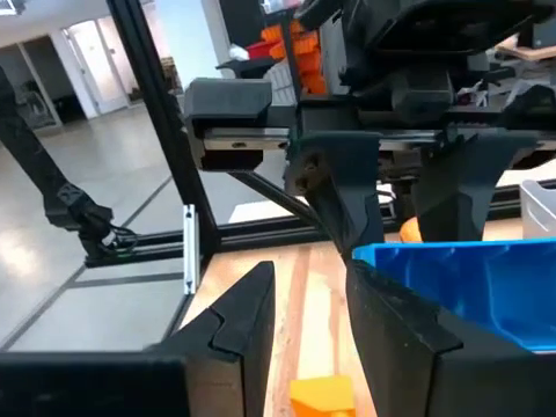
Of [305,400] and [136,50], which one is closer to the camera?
[305,400]

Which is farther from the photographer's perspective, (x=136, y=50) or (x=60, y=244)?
(x=60, y=244)

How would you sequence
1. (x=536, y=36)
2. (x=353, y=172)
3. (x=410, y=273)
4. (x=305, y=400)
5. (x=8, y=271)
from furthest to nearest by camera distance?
1. (x=8, y=271)
2. (x=536, y=36)
3. (x=305, y=400)
4. (x=353, y=172)
5. (x=410, y=273)

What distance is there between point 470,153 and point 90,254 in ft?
2.450

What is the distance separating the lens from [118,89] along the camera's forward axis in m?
5.290

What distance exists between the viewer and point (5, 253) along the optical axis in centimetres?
302.1

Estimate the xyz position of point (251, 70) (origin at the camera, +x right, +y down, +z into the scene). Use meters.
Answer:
(-0.266, -1.406, 3.796)

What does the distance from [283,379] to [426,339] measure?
1.309 ft

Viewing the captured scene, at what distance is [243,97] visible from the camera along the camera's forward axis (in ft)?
0.463

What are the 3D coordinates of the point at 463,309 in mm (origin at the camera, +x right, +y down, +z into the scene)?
(57, 31, 115)

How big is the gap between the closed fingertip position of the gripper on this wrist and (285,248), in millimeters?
546

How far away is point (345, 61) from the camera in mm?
152

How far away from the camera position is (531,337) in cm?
11.0

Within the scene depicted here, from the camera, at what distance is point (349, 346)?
0.439m

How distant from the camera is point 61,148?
5.171 metres

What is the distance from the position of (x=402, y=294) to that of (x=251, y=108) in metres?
0.090

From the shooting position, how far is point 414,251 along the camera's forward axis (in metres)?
0.107

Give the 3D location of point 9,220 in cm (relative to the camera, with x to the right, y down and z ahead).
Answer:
(-269.5, 12.3, 368.5)

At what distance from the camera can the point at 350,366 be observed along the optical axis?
1.364 feet

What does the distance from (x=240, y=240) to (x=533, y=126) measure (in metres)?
0.556

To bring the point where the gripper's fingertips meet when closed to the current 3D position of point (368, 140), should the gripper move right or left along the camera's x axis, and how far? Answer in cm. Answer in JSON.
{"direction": "right", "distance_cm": 2.5}

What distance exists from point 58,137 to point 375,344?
6092 millimetres

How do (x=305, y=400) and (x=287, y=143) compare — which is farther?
(x=305, y=400)

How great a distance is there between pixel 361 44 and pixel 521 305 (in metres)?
0.112

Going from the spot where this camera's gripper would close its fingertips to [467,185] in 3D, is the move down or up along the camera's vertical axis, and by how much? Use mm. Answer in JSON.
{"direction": "up", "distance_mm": 28}

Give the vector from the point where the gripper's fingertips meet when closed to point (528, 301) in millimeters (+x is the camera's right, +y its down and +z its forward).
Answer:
(67, 9, 4)

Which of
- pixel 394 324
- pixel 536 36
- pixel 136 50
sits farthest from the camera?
pixel 536 36
